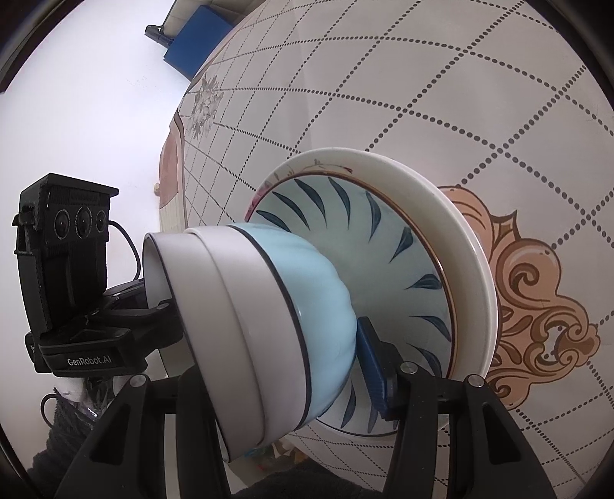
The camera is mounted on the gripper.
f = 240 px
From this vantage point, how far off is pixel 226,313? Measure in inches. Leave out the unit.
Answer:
2.7
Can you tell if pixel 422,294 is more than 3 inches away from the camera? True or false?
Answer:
true
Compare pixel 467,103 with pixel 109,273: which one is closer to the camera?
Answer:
pixel 467,103
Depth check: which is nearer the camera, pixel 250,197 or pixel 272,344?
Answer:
pixel 272,344
